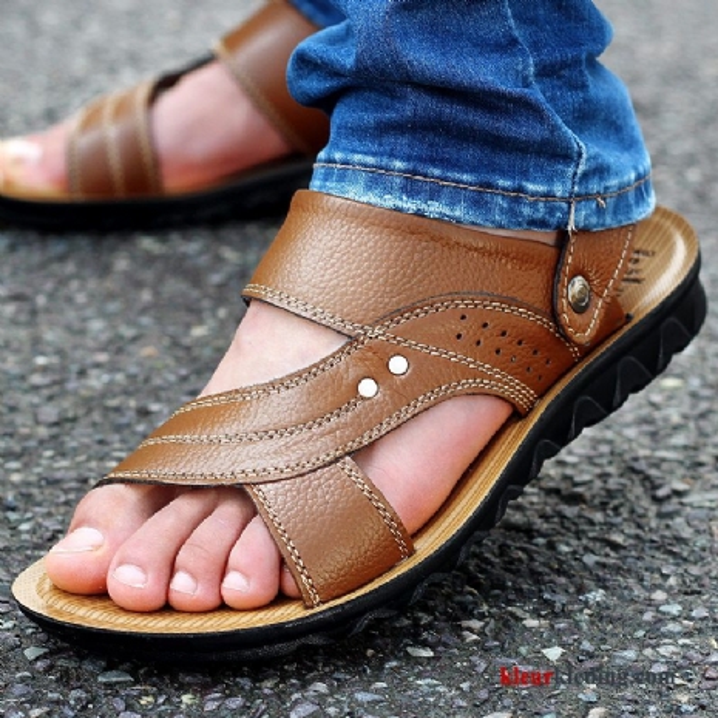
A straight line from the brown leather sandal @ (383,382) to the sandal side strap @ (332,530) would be 54 mm long.
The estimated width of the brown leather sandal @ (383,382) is 120 mm.
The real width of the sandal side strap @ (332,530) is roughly 41 mm.
